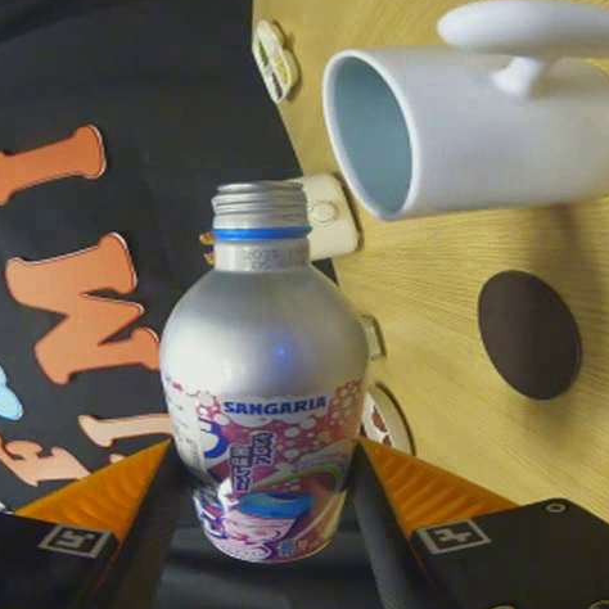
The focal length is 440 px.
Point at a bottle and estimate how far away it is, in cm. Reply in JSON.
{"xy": [261, 334], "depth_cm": 10.4}
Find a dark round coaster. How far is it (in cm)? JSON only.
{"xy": [524, 317], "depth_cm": 19.6}
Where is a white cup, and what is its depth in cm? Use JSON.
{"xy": [478, 125], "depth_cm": 8.9}
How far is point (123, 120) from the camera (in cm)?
72.9
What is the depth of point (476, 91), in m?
0.084
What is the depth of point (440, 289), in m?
0.303
